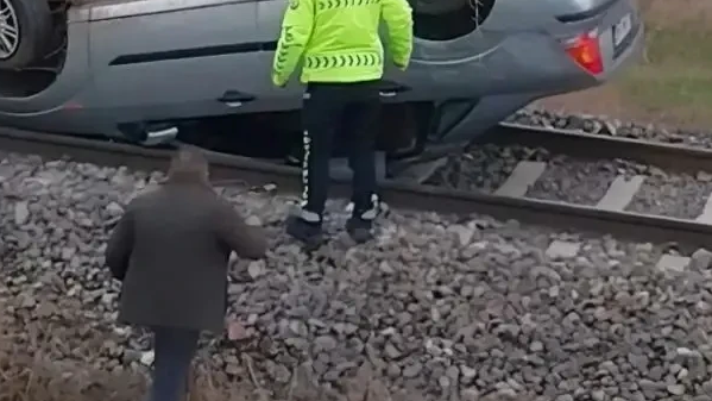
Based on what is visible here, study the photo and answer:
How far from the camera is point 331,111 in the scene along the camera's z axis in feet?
29.6

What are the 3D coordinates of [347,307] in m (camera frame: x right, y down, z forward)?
(-0.04, 0.48, 8.53)

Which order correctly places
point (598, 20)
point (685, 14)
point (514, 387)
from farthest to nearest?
point (685, 14) → point (598, 20) → point (514, 387)

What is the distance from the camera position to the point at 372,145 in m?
9.25

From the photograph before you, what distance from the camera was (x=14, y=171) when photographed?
10060 millimetres

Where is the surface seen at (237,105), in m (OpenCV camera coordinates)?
(-0.63, -0.50, 10.01)

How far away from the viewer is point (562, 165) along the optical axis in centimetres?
1082

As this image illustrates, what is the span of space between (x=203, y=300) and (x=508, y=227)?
241 centimetres

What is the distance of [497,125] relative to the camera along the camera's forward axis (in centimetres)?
1075

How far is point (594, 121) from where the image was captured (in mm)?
11483

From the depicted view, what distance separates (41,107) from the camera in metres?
10.4

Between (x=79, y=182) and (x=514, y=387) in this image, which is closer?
(x=514, y=387)

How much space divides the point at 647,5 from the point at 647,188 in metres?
5.84

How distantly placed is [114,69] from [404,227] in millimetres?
1904

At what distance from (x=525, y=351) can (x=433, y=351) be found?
40cm

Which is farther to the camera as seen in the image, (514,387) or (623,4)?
(623,4)

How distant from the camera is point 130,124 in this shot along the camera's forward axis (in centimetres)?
1033

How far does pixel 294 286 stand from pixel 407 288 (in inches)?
20.7

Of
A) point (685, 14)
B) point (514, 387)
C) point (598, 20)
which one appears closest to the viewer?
point (514, 387)

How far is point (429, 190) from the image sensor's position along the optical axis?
9.75 metres

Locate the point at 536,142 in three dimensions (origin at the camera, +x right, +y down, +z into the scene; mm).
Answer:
(1051, -339, 11001)

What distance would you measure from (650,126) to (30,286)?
464 centimetres
